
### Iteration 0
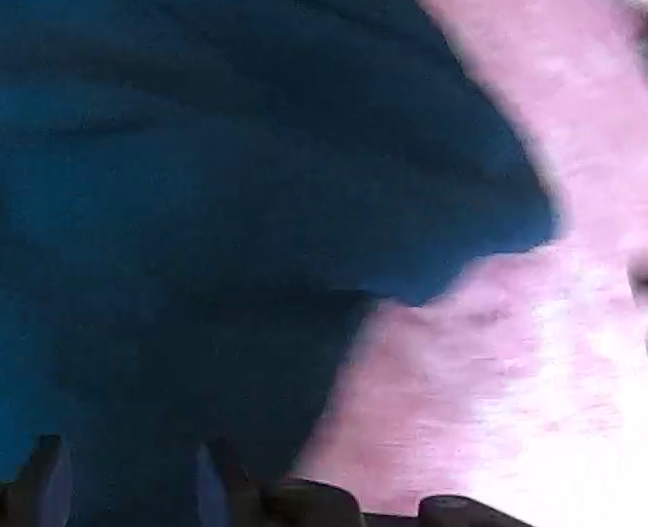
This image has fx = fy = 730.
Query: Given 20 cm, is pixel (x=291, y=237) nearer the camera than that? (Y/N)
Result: N
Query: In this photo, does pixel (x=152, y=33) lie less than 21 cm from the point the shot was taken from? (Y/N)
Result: N
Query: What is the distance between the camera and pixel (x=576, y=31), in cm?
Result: 76.7 cm
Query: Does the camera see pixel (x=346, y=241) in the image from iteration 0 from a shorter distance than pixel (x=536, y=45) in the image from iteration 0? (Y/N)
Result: Y

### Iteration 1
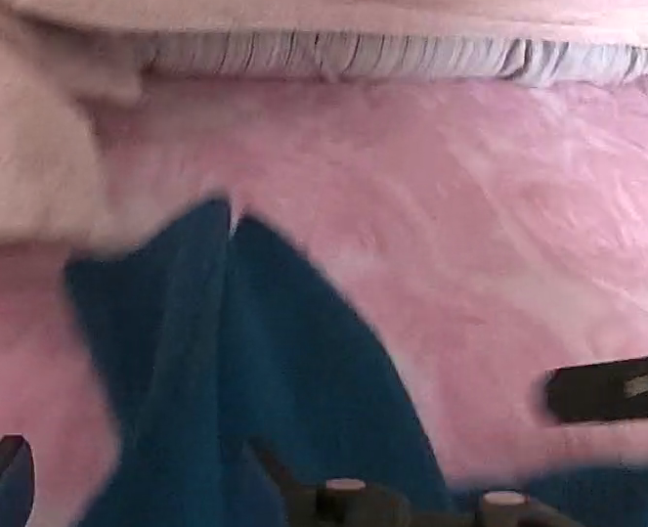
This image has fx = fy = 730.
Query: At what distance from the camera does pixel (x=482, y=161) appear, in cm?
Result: 43.8 cm
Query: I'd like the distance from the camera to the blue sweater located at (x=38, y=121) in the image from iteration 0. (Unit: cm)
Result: 32.8 cm

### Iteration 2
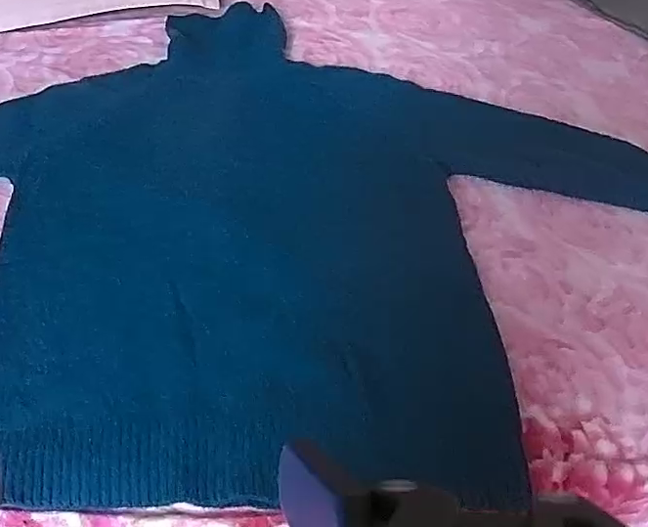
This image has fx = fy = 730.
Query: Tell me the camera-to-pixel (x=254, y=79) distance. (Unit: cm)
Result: 86.5 cm

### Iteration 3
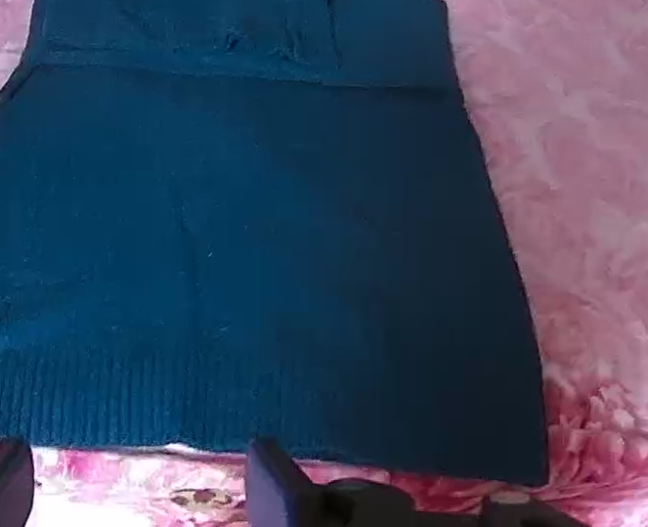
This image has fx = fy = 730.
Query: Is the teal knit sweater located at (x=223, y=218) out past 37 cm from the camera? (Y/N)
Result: Y
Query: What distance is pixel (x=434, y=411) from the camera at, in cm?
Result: 49.7 cm
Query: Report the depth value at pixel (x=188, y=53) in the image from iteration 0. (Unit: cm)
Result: 39.2 cm
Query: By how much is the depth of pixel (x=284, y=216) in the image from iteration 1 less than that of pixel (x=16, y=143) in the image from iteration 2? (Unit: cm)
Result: 43.3 cm
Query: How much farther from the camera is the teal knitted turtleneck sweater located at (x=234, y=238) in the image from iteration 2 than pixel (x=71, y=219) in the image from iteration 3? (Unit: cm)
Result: 13.9 cm
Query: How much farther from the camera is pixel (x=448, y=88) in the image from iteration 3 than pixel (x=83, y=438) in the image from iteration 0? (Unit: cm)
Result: 42.1 cm
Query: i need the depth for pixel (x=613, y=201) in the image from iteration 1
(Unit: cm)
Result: 46.0 cm
